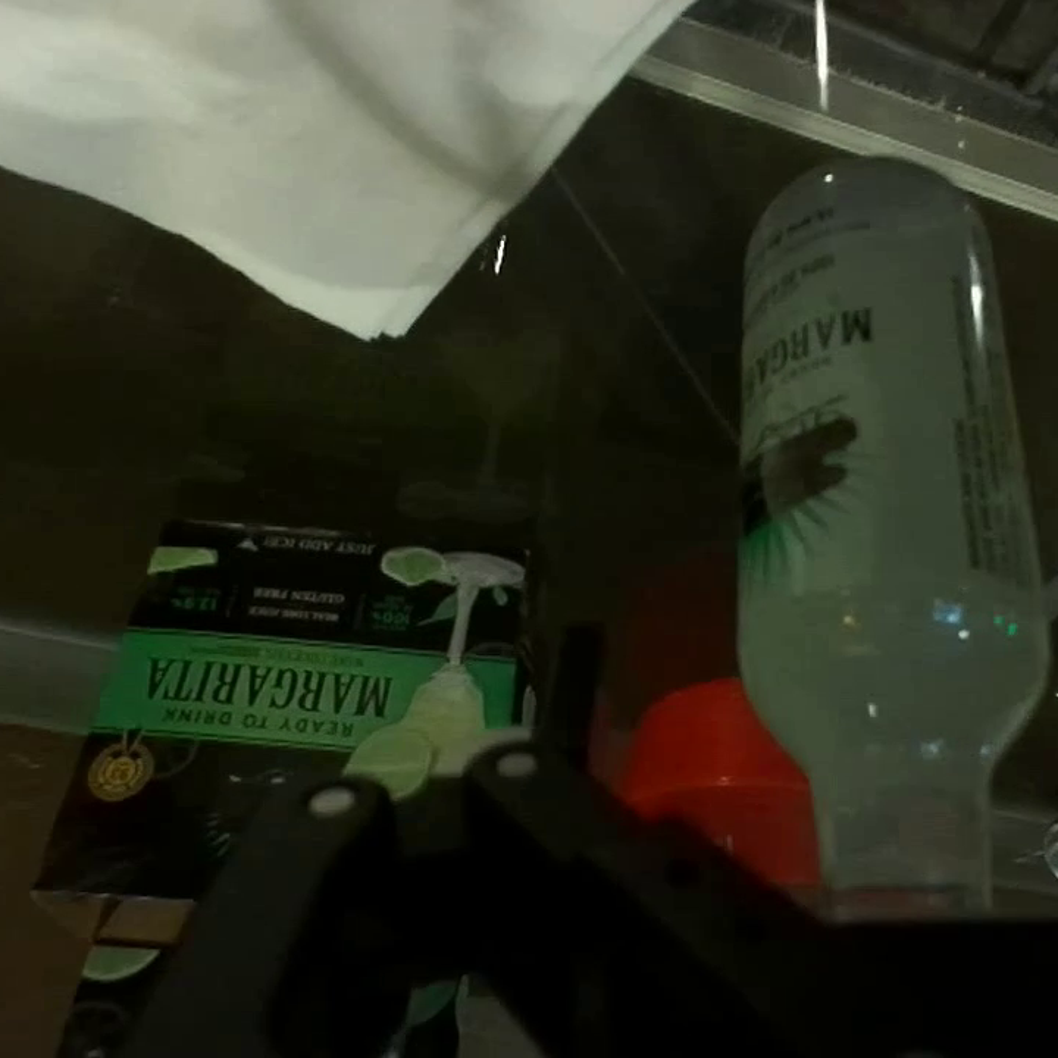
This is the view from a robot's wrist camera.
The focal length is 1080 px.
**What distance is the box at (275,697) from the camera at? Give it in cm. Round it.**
The depth is 29 cm.

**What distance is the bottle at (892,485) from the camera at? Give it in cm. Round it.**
The depth is 16 cm.

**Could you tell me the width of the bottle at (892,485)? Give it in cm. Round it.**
roughly 4 cm

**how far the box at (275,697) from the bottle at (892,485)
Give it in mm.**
Around 199 mm, point to point.

